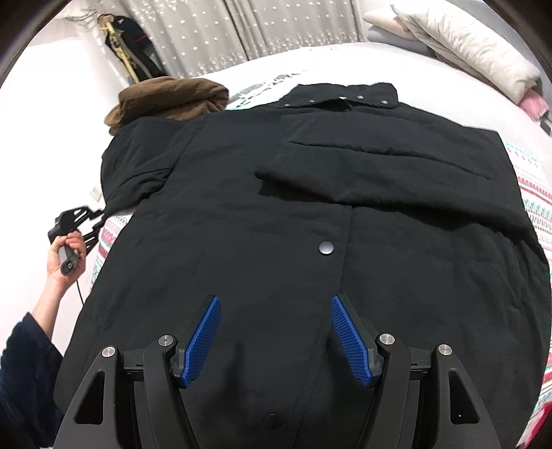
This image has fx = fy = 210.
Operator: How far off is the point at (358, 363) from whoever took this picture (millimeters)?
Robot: 71 millimeters
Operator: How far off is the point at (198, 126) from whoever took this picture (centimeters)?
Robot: 33.5 centimeters
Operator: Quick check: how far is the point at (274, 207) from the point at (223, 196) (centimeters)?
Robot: 6.7 centimeters
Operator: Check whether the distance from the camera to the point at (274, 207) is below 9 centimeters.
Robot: no
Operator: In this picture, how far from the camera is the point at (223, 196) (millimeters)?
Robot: 238 millimeters
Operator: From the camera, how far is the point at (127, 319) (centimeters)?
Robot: 17.6 centimeters
